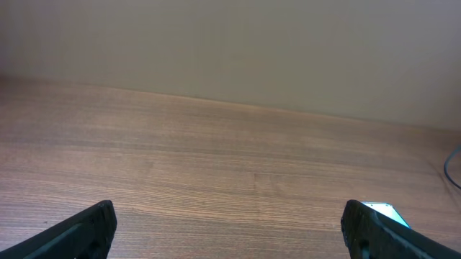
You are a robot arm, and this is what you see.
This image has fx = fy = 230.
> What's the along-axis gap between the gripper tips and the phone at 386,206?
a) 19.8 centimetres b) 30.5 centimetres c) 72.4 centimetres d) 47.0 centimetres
a
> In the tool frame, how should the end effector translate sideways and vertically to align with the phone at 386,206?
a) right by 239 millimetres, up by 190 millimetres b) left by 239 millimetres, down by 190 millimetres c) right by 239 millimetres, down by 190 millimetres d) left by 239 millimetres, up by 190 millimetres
c
